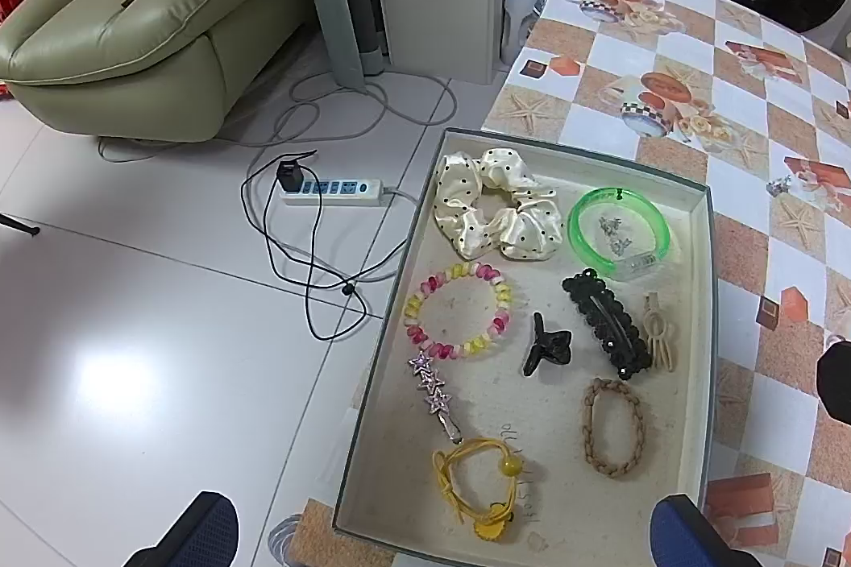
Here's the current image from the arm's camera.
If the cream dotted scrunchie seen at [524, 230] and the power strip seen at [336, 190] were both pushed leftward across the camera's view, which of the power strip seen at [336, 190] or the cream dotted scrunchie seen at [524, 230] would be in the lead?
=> the power strip
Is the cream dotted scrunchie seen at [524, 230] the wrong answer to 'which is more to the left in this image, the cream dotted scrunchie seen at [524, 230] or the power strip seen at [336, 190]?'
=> yes
